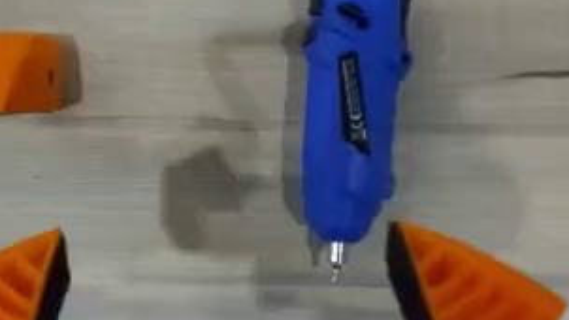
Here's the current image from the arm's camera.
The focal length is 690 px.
As far as I can tell, the spot at (228, 187) is 389 millimeters from the camera.
As far as I can tell, the spot at (136, 91) is 380 millimeters from the camera.
As far as I can tell, the spot at (61, 213) is 386 millimeters from the camera.
